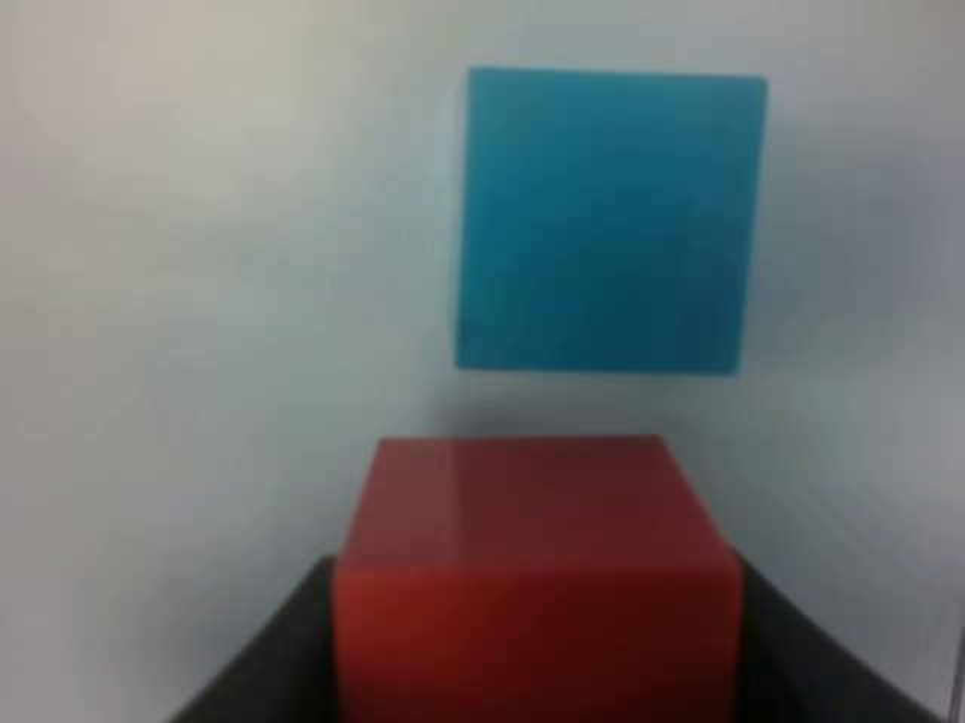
Query: the blue cube how wide
Tell me briefly.
Result: Around 1.6 in across.
